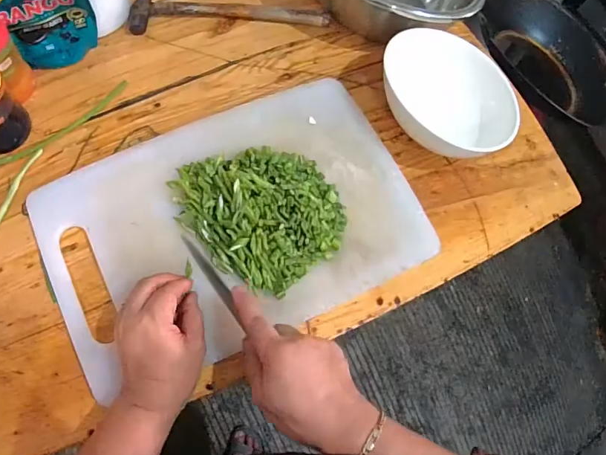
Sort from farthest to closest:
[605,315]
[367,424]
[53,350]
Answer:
[605,315], [53,350], [367,424]

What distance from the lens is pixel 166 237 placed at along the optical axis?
446mm

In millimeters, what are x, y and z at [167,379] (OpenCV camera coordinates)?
(-107, 123, 342)

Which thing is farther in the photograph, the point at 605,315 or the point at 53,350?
the point at 605,315

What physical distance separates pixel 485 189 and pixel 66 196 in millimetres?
504

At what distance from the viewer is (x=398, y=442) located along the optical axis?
332mm

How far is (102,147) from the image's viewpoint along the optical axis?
1.593ft

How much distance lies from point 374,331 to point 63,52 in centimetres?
109.9

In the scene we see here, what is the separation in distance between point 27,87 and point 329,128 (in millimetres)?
377

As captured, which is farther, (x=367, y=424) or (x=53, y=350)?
(x=53, y=350)

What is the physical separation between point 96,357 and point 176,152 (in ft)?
0.77

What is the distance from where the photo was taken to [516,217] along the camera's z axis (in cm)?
55.4

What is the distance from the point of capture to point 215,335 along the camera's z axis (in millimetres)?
425

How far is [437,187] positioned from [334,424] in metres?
0.33

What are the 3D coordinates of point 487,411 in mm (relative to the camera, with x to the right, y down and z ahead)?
(633, 557, 1321)

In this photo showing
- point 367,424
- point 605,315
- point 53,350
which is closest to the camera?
point 367,424

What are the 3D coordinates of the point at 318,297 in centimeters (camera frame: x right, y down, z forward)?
(1.6, 6.9, 45.7)

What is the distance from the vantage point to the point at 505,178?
0.57 m

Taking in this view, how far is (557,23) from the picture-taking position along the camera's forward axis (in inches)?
43.13

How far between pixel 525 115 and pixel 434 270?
318 millimetres

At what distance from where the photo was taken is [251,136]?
50.7 cm

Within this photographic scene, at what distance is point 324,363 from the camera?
1.182ft
